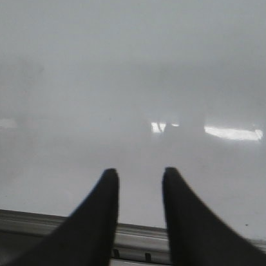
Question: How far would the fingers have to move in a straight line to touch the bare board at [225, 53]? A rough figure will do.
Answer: Approx. 184 millimeters.

